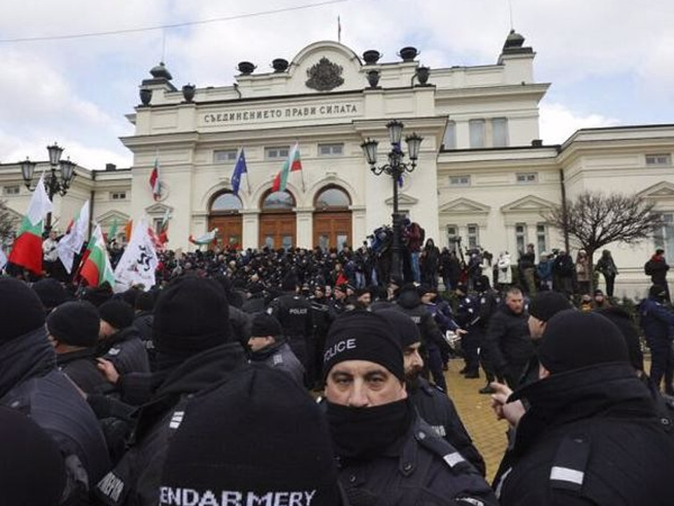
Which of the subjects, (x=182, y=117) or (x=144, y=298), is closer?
(x=144, y=298)

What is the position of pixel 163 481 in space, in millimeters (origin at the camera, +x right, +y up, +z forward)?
(-353, -464, 1024)

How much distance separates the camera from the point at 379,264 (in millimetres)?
15403

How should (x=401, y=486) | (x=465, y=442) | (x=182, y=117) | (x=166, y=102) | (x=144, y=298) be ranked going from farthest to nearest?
(x=166, y=102)
(x=182, y=117)
(x=144, y=298)
(x=465, y=442)
(x=401, y=486)

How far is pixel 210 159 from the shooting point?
29.6 m

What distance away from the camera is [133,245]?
1007cm

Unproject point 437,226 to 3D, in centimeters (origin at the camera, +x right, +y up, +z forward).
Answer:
(524, 138, 2692)

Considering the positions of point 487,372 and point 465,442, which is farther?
point 487,372

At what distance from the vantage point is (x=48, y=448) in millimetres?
1230

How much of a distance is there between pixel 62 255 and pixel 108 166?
3166cm

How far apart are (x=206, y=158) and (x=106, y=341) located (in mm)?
26523

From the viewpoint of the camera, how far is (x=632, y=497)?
1667 mm

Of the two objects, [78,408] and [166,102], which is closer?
[78,408]

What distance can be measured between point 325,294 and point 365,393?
34.5 feet

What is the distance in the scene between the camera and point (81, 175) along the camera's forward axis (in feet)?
118

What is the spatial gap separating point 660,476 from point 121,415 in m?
2.23

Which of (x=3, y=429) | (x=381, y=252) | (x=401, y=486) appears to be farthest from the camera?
(x=381, y=252)

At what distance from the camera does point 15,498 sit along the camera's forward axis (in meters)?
1.12

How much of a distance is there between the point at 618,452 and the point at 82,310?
3.11 metres

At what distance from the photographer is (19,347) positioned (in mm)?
1983

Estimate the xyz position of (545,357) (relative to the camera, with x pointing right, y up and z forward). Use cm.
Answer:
(86, -43, 214)

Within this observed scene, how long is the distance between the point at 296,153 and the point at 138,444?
24983 millimetres

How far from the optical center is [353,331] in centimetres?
217
